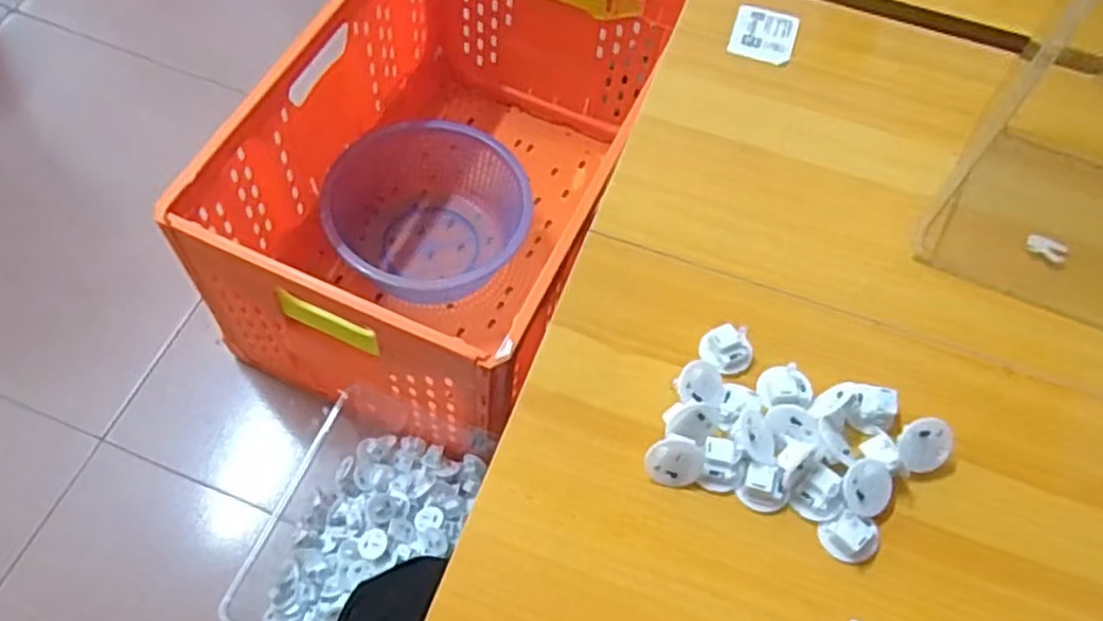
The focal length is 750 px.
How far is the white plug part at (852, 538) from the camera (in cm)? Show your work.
Edge pixels: (817, 536), (879, 536)
Actual size ≈ 3.6 cm
Size in pixels = 879 − 817 = 62 px
Depth = focal length × actual size / size in pixels = 750 × 3.6 / 62 = 43.5 cm
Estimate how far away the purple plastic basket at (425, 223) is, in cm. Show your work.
Edge pixels: (319, 211), (533, 211)
Actual size ≈ 30.5 cm
Size in pixels = 533 − 319 = 214 px
Depth = focal length × actual size / size in pixels = 750 × 30.5 / 214 = 106.9 cm
